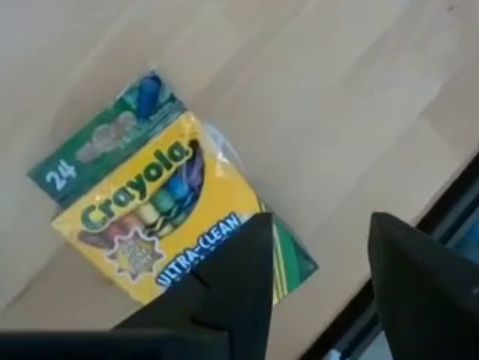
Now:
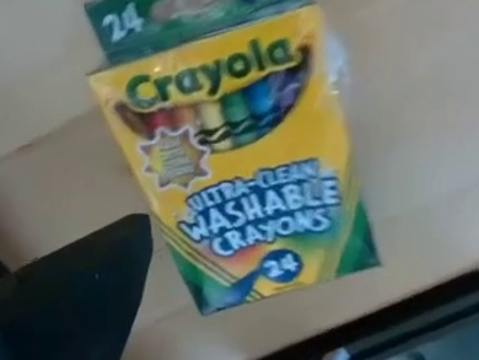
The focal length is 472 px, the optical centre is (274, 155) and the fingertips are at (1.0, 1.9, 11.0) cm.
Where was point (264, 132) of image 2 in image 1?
[190, 209]
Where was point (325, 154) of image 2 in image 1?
[239, 206]
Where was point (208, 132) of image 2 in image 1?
[151, 226]
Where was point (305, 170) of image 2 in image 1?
[230, 223]
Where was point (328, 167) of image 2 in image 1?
[246, 214]
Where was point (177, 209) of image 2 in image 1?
[152, 290]
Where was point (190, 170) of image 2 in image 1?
[149, 258]
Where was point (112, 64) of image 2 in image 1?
[65, 206]
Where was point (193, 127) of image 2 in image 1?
[139, 226]
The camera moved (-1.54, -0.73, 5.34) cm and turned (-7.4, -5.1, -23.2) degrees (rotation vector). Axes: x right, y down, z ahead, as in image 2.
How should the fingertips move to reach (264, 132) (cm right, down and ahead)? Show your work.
Match in image 1: (190, 209)
Lens distortion: small
With the camera's turn undone = (190, 209) rotated by (7.4, 5.1, 23.2) degrees = (230, 121)
Disparity in x = 230 - 264 = -34 px
Pixels from centre = 230 - 274 = -44 px
Depth = (focal length * move right - pixels from centre * move ahead) / disparity = (472 * (-1.54) - (-44) * 5.34) / (-34) = (-726.88 - (-234.96)) / (-34) = -491.92 / (-34) = 14.5 cm
Right of the camera = (x - centre x) * depth / focal length = (264 - 274) * 14.5 / 472 = -0.3 cm
Down from the camera = (y - centre y) * depth / focal length = (132 - 155) * 14.5 / 472 = -0.7 cm
From the fingertips = (right, down, depth) - fingertips = (-0.3, -0.7, 14.5) - (1.0, 1.9, 11.0) = (-1.3, -2.6, 3.5) cm
If I closed now, would that point be between the fingertips? no
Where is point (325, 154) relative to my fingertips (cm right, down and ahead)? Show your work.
Match in image 1: (239, 206)
Lens distortion: small
With the camera's turn undone = (239, 206) rotated by (7.4, 5.1, 23.2) degrees = (275, 137)
Disparity in x = 275 - 325 = -50 px
Pixels from centre = 275 - 274 = 1 px
Depth = (focal length * move right - pixels from centre * move ahead) / disparity = (472 * (-1.54) - 1 * 5.34) / (-50) = (-726.88 - 5.34) / (-50) = -732.22 / (-50) = 14.6 cm
Right of the camera = (x - centre x) * depth / focal length = (325 - 274) * 14.6 / 472 = 1.6 cm
Down from the camera = (y - centre y) * depth / focal length = (154 - 155) * 14.6 / 472 = 0.0 cm
From the fingertips = (right, down, depth) - fingertips = (1.6, 0.0, 14.6) - (1.0, 1.9, 11.0) = (0.6, -1.9, 3.6) cm
If I closed now, would that point be between the fingertips? no
